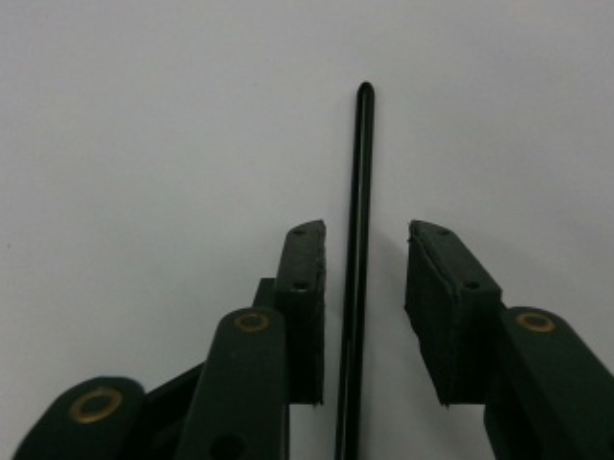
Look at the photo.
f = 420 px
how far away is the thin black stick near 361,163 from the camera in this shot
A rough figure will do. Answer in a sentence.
The depth of the thin black stick near 361,163 is 12 centimetres.
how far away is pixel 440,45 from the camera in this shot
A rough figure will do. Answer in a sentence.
The depth of pixel 440,45 is 14 centimetres.
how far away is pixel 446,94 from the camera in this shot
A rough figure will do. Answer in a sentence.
The depth of pixel 446,94 is 13 centimetres.
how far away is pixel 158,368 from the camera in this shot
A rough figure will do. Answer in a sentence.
The depth of pixel 158,368 is 11 centimetres.
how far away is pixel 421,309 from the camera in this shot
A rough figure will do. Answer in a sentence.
The depth of pixel 421,309 is 9 centimetres.
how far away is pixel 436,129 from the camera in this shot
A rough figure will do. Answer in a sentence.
The depth of pixel 436,129 is 13 centimetres.
